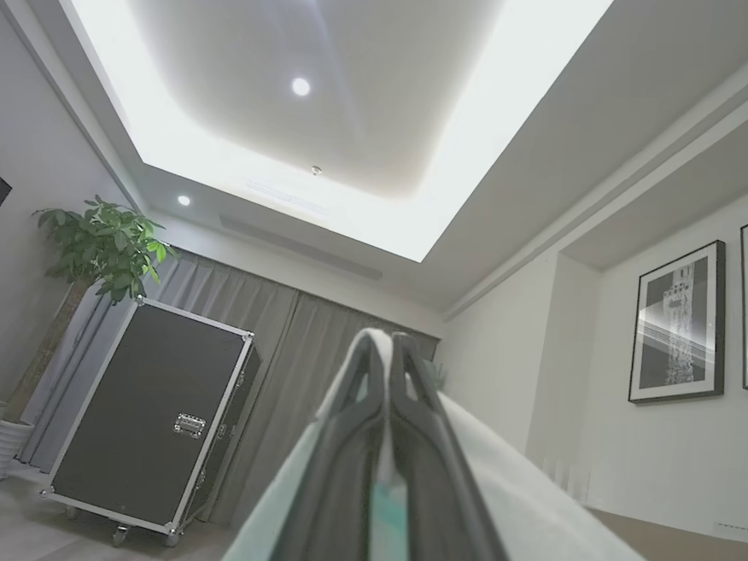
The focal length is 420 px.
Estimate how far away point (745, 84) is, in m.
1.41
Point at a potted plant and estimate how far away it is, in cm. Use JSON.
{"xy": [102, 245], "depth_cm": 274.8}
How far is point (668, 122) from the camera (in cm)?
176.5
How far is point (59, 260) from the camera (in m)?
2.87
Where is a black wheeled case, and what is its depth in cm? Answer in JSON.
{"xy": [153, 414], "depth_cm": 232.9}
